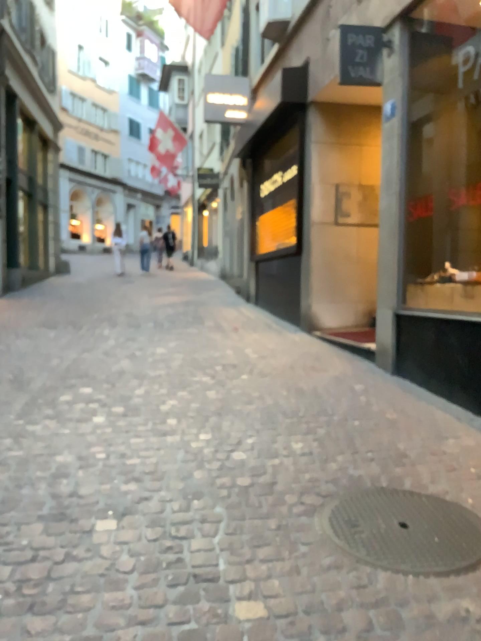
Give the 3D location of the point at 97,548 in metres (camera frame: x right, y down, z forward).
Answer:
(-0.55, 0.91, 2.11)

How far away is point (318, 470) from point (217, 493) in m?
0.58

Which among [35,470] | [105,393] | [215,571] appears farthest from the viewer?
[105,393]

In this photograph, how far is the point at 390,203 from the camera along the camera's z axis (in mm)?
4789

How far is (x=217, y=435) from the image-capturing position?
330 cm

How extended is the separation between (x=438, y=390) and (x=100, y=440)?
2493 millimetres

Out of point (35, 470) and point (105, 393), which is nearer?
point (35, 470)

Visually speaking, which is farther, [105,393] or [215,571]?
[105,393]

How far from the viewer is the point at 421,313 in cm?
428

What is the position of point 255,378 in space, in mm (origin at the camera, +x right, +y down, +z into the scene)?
(137, 550, 4625)

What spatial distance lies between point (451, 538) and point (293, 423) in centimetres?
144

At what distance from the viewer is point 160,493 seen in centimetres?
256

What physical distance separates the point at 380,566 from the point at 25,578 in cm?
128

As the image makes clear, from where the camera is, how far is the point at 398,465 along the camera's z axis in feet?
9.52

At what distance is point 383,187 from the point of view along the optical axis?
4883 millimetres

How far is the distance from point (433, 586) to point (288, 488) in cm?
86

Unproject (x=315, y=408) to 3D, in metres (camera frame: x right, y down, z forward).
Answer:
(0.54, 0.67, 3.84)

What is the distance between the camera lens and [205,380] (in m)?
4.55

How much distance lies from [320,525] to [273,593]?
50 cm

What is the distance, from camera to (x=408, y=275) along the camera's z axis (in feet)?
15.7

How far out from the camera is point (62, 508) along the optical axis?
2.41 metres

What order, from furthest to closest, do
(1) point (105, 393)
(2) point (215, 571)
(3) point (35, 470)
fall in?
(1) point (105, 393) > (3) point (35, 470) > (2) point (215, 571)
